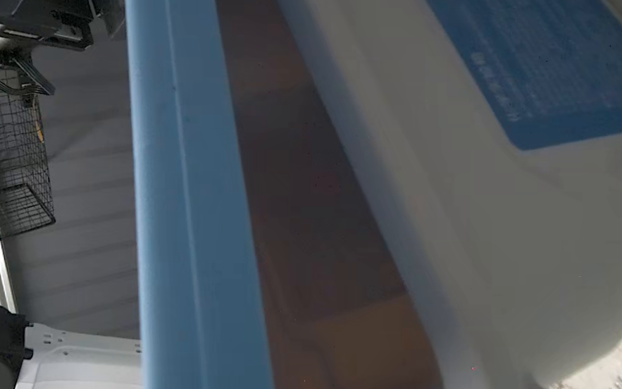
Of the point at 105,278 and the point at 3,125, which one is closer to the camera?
the point at 3,125

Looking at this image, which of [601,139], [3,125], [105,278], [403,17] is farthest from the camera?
[105,278]

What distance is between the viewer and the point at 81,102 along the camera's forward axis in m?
0.68

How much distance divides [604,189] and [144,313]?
0.14m

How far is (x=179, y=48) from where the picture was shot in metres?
0.09

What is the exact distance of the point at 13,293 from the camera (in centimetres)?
71.1

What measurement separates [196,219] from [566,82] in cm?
15.5

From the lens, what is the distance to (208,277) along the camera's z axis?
75 mm

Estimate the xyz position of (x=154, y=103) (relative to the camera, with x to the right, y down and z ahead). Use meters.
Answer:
(-0.030, -0.016, 0.085)

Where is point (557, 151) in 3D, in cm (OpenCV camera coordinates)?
(7.1, -1.2, 15.8)

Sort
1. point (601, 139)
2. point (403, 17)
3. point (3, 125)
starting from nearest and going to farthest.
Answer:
1. point (403, 17)
2. point (601, 139)
3. point (3, 125)

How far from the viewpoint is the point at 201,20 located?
0.310ft

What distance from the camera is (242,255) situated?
0.08 metres

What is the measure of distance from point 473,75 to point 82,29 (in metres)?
0.32

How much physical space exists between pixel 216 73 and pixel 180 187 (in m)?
0.02

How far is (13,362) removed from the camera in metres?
0.42

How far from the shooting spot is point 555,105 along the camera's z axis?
0.17 metres

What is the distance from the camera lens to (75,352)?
1.559ft

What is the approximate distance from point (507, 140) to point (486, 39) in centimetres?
4.3

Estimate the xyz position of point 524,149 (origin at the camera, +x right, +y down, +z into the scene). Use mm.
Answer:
(59, -12, 149)

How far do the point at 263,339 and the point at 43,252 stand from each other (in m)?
0.80

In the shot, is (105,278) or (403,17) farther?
(105,278)
